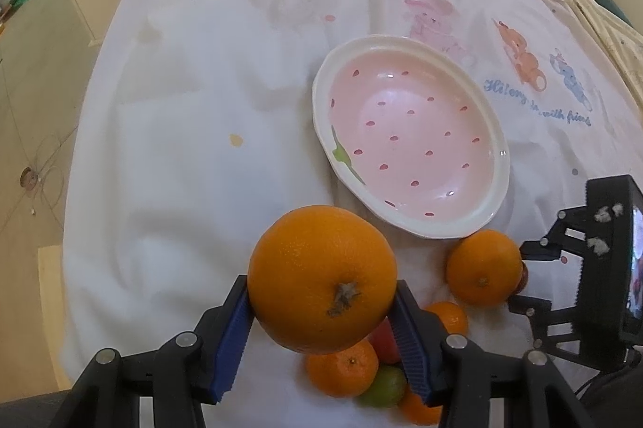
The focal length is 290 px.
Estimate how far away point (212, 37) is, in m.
0.203
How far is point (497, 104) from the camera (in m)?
0.276
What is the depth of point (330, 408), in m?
0.161
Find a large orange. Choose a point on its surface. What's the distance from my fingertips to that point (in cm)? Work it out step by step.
Where the fingertips would meet: at (320, 286), depth ≈ 13.1 cm
Large orange: at (321, 279), depth ≈ 9.2 cm
Ahead = object depth - fingertip depth = 9.2 - 13.1 = -3.9 cm
Right of the fingertips ≈ 0.0 cm
Down from the fingertips ≈ -1.3 cm
Straight-line distance = sqrt(ahead^2 + right^2 + down^2) = sqrt((-3.9)^2 + 0.0^2 + (-1.3)^2) = 4.1 cm
